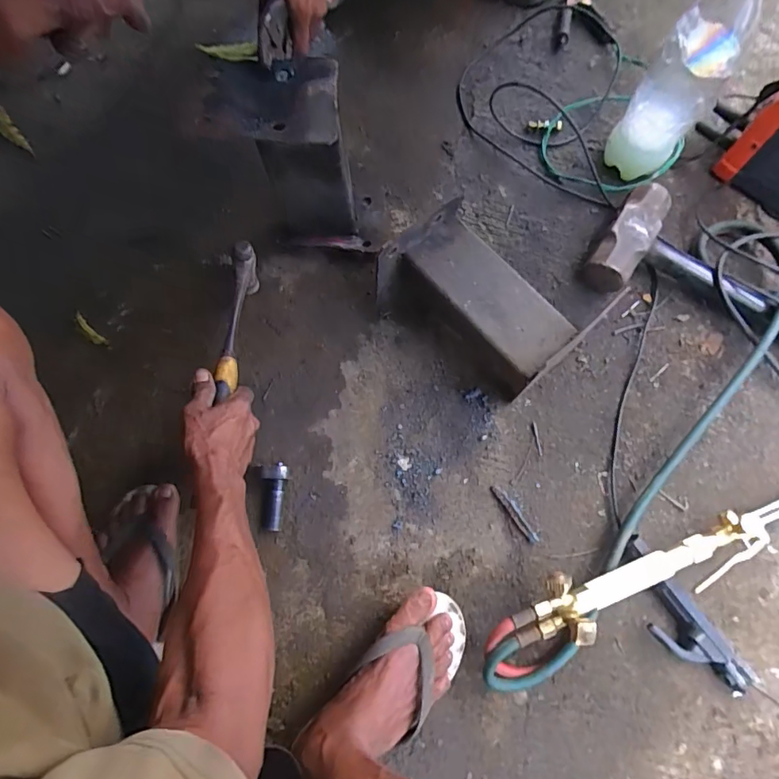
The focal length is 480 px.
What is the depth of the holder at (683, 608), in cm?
56.0
